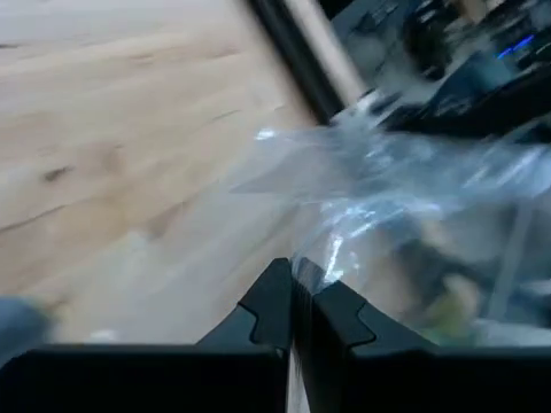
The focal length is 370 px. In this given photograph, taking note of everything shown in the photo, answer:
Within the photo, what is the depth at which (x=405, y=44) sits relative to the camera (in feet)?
9.507

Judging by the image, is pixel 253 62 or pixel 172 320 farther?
pixel 253 62

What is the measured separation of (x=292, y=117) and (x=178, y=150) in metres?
0.202

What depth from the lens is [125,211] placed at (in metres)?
0.326

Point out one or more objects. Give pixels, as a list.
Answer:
- clear bag (323, 266)

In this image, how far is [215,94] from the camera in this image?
0.443m

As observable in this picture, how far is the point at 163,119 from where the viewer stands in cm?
38.2

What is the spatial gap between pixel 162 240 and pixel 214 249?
5.6 centimetres

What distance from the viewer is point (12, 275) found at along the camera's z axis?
25.5 cm

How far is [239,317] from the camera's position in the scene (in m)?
0.067

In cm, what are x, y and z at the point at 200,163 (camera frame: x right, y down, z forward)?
(-8.1, -4.6, 39.7)

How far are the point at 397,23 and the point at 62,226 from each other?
3.076m

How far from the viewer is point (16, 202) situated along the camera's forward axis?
27.1 cm

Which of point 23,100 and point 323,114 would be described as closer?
point 23,100

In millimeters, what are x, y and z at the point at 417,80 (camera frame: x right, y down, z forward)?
(1115, -993, 2985)

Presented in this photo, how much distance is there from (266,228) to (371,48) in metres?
2.703

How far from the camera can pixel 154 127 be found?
372 millimetres
